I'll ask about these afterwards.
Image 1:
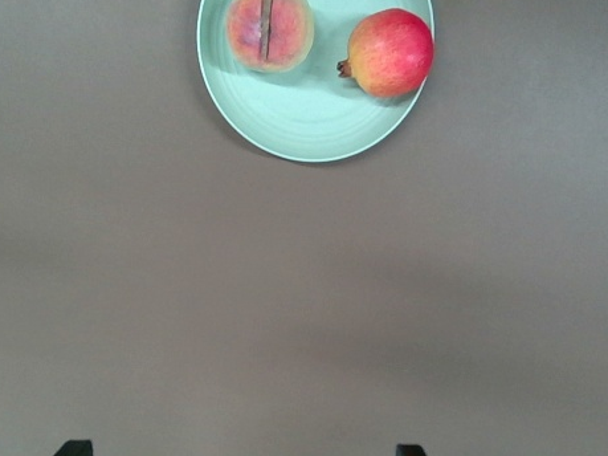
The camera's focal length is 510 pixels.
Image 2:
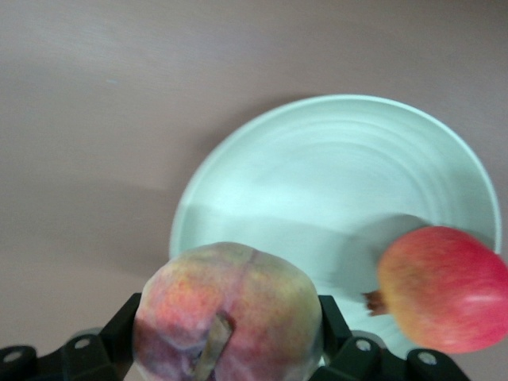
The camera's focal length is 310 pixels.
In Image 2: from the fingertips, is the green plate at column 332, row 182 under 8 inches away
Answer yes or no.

yes

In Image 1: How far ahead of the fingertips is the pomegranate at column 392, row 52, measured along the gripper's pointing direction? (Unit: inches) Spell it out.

twelve inches

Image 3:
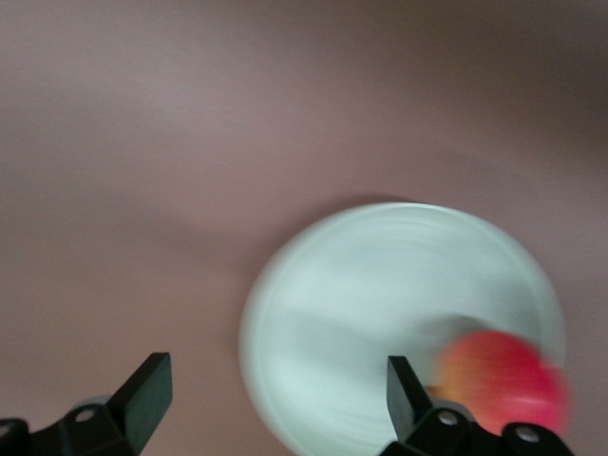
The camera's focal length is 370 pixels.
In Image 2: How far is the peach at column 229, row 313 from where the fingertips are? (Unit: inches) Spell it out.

two inches

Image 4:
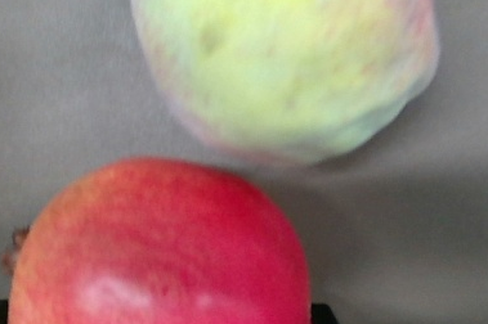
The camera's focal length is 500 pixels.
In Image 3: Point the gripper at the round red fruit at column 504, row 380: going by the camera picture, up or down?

down

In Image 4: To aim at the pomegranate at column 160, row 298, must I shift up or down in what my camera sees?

up

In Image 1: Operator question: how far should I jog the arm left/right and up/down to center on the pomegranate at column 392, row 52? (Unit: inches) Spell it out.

right by four inches, up by eight inches

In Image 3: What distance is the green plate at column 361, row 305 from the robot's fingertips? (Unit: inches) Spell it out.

five inches

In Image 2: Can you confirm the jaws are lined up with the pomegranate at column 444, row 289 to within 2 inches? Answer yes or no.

no

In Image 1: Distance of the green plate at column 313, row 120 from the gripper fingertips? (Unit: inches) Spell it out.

seventeen inches

